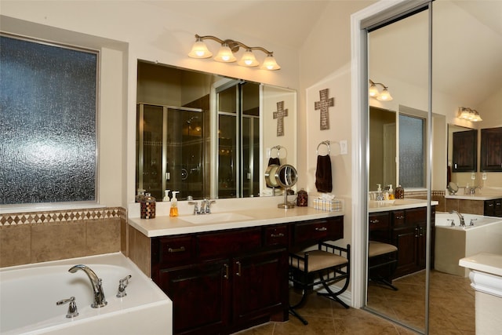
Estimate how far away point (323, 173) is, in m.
2.957
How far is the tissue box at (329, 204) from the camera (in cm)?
283.4
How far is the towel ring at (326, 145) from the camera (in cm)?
301.6
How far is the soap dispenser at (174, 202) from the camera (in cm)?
252.9
